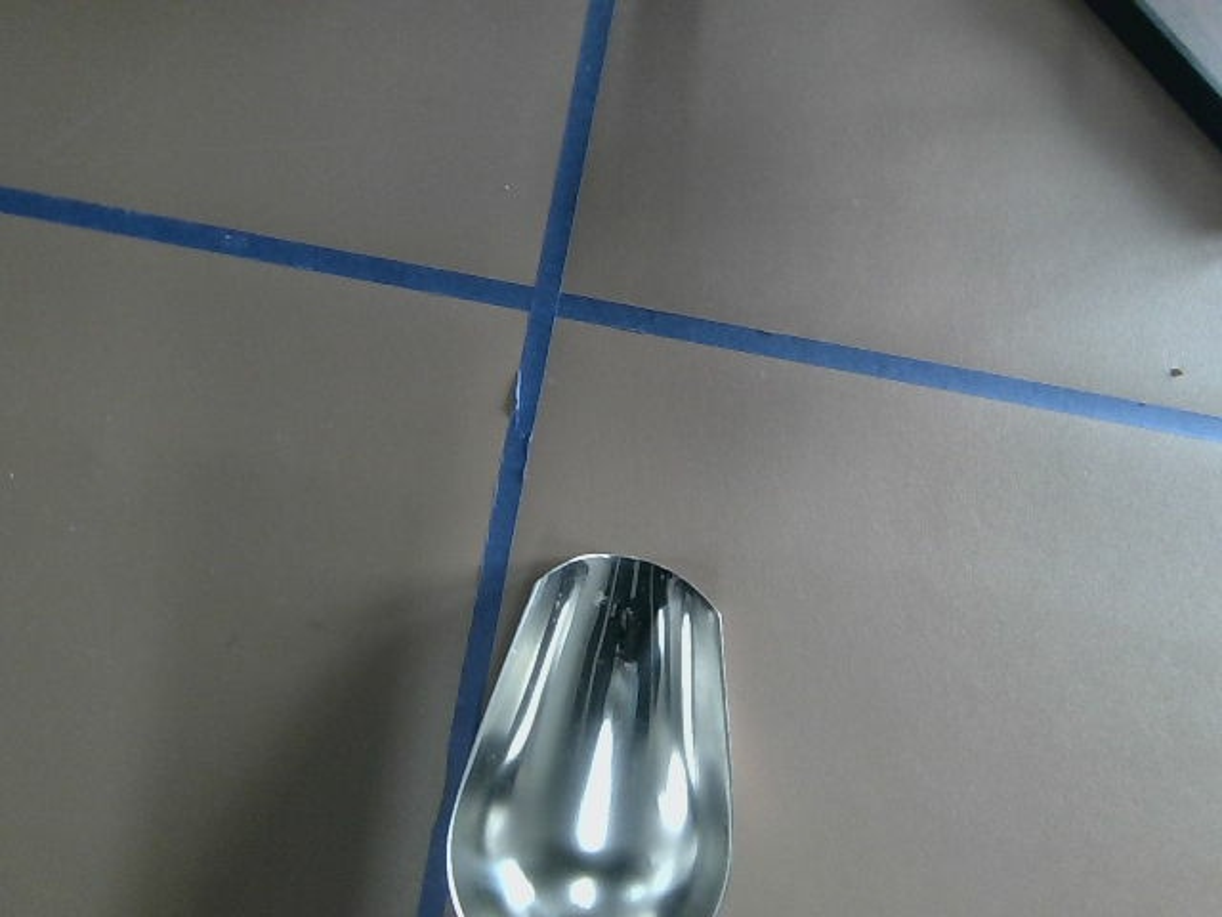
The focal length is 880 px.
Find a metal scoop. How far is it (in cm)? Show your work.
Pixel: (592, 810)
Edges: (478, 736), (726, 736)
Size in the image = 726 - 478 = 248 px
Actual size: about 9.2 cm
Depth = focal length * actual size / size in the image = 880 * 9.2 / 248 = 32.6 cm
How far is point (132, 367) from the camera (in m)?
0.336
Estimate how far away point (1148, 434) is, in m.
0.365
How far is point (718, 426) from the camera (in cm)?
35.2
